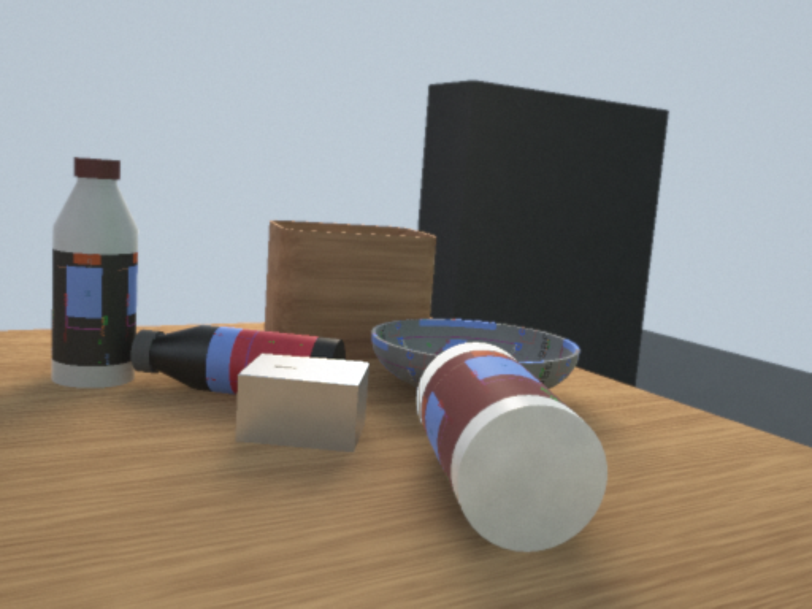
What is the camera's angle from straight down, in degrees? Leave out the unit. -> 81
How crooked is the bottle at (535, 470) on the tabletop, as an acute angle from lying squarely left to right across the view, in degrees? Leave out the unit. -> 83
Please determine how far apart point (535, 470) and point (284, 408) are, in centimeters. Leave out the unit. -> 17.0
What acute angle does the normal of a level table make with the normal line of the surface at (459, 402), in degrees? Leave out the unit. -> 51
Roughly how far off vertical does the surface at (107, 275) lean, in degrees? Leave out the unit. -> 0
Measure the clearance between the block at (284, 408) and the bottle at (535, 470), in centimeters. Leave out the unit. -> 3.3
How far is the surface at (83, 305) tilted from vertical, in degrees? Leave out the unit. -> 0
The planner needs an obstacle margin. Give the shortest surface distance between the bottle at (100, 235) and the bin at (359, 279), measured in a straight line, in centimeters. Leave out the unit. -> 13.2
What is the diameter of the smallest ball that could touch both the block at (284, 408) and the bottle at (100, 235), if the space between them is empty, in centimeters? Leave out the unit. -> 11.3
